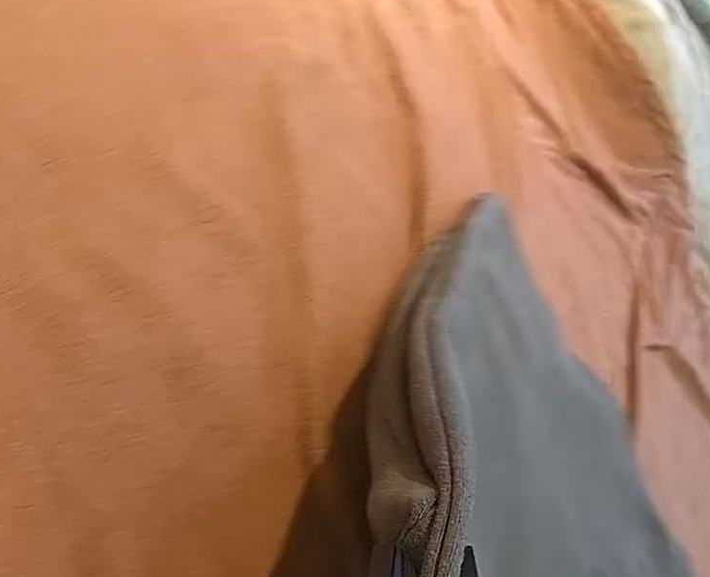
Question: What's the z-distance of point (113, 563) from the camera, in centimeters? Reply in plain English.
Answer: Estimated at 14.6 centimeters.

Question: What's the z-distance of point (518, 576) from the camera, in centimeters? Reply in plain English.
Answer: Estimated at 25.4 centimeters.

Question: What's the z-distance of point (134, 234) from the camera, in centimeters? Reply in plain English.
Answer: Estimated at 19.8 centimeters.

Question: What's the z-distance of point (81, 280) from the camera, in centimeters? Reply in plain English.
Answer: Estimated at 17.7 centimeters.

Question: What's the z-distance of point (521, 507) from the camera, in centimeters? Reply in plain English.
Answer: Estimated at 27.7 centimeters.

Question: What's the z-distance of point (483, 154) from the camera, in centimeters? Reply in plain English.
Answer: Estimated at 44.4 centimeters.

